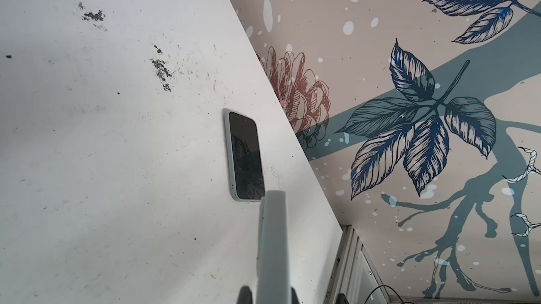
How long is the phone @ (247, 181) at its longest point?
Options: 7 cm | 15 cm
15 cm
What depth does the camera see the phone @ (247, 181) at?
Options: 4 cm | 19 cm | 9 cm | 40 cm
40 cm
